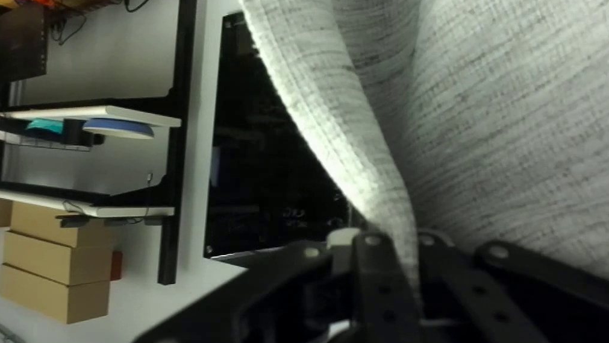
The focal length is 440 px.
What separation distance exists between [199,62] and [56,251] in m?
0.860

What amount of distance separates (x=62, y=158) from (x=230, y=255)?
1231mm

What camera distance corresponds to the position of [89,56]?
2155 millimetres

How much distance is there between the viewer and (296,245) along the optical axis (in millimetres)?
122

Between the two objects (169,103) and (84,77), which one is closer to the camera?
(169,103)

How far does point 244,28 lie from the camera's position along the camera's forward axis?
156.3cm

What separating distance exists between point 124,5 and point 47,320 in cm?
160.9

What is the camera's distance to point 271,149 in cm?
146.2

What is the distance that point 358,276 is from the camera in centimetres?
10.6

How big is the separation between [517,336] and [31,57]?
213.6 centimetres

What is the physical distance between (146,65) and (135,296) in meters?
0.978

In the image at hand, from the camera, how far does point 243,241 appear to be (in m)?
1.505

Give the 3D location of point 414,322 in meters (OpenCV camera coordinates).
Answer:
(0.022, 0.030, 0.090)

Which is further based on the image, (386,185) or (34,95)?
(34,95)

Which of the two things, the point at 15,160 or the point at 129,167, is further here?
the point at 15,160

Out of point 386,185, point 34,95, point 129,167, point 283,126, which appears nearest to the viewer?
point 386,185

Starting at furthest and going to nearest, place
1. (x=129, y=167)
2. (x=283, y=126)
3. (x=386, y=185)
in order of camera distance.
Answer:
(x=129, y=167) > (x=283, y=126) > (x=386, y=185)

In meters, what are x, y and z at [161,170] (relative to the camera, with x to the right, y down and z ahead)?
(-0.560, -0.003, 1.707)

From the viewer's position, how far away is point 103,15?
209.9cm

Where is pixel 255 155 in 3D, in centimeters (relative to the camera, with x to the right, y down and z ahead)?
(-16.9, -5.6, 150.1)

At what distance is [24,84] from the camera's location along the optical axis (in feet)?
8.424

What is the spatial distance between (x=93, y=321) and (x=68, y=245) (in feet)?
2.087

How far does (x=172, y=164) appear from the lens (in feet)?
5.323
